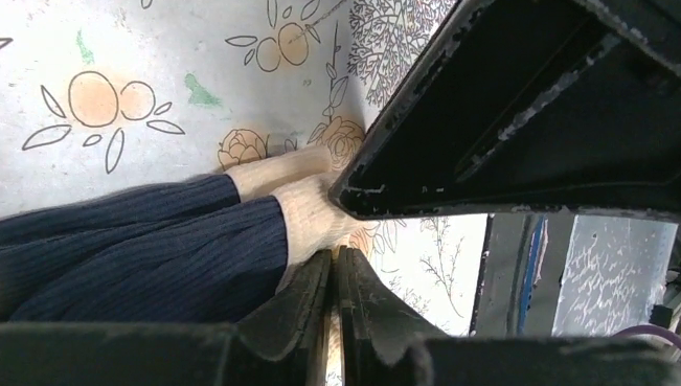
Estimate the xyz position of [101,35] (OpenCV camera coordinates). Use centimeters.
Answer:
(-5.5, -3.7, 10.4)

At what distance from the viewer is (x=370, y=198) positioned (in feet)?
0.410

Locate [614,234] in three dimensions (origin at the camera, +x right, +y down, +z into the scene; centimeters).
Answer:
(25.6, 3.9, 41.6)

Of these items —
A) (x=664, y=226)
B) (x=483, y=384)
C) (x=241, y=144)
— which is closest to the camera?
(x=483, y=384)

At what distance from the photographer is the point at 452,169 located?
0.113m

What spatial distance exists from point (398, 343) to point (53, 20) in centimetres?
9.8

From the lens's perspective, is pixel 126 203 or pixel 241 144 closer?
pixel 126 203

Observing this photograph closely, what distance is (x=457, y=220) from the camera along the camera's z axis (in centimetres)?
22.7

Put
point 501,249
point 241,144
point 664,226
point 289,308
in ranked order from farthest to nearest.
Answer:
point 664,226
point 501,249
point 241,144
point 289,308

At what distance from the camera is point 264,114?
139 millimetres

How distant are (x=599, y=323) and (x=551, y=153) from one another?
0.427 m

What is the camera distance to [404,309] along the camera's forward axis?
9.0 cm

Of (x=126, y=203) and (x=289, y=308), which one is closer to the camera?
(x=289, y=308)

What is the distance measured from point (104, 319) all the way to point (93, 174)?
35mm

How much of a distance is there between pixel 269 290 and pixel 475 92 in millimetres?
74

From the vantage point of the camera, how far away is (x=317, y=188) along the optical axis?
13.4cm

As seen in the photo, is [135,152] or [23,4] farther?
[135,152]

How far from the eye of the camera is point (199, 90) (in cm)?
12.3

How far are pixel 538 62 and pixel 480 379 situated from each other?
0.258 ft

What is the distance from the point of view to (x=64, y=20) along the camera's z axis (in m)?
0.099

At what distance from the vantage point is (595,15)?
0.253 ft

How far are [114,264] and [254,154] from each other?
5.3 cm

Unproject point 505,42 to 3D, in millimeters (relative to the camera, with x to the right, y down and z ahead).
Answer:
(33, -30, 90)
